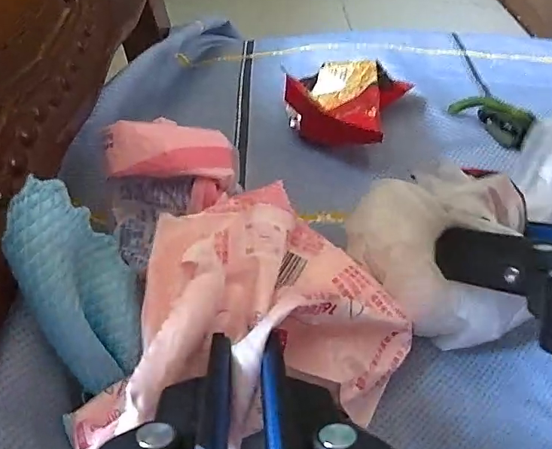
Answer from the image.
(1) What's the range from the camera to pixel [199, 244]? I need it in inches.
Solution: around 4.9 in
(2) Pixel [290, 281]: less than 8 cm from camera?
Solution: no
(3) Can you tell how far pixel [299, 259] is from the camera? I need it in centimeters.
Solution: around 13.4 cm
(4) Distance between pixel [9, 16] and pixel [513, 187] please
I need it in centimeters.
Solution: around 20.3 cm
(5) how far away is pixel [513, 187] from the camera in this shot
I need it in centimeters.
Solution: around 15.7 cm
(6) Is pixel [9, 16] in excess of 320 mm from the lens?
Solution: no
